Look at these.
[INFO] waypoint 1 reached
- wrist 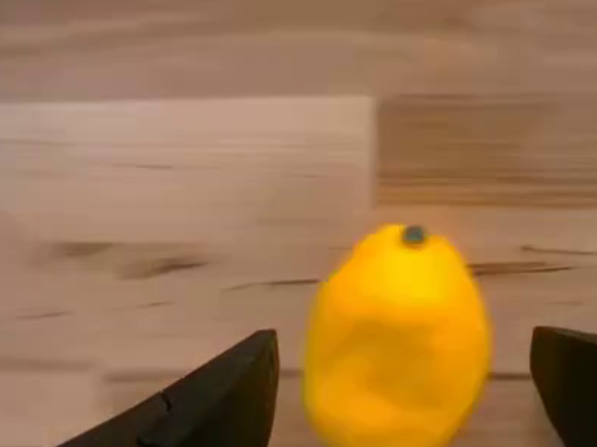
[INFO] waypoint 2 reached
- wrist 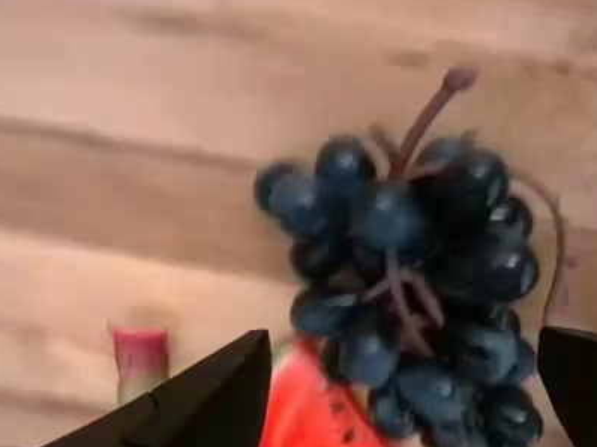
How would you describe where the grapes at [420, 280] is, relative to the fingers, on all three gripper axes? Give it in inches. Right: 0.3 in / up: 0.1 in / forward: 1.3 in.
